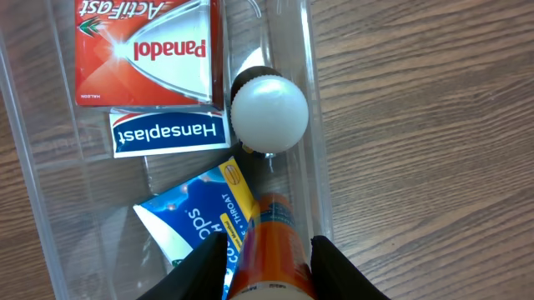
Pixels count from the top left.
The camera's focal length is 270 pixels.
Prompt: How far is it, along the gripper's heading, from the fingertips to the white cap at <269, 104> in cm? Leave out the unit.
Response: 2.6

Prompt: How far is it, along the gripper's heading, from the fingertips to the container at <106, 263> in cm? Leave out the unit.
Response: 9.3

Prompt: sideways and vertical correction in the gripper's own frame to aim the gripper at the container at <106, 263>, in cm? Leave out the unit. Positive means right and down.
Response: (-13.8, +11.7)

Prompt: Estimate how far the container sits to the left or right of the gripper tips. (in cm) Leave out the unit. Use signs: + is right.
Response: -13.8

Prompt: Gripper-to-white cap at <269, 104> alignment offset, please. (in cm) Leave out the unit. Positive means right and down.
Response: (+0.1, -4.4)

